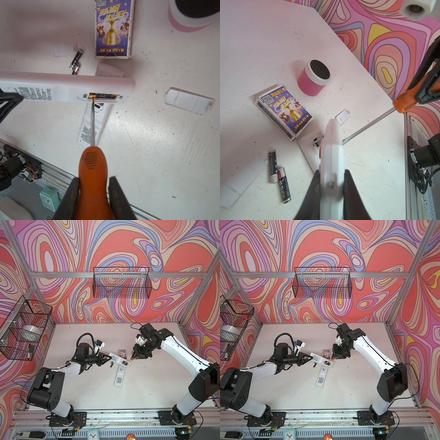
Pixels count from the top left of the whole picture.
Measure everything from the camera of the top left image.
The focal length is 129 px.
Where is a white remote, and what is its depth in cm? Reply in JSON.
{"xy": [64, 86], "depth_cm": 16.7}
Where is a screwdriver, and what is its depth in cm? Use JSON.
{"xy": [92, 161], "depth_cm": 9.5}
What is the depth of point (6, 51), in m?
0.345
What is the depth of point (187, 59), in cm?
18.3
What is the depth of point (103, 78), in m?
0.175
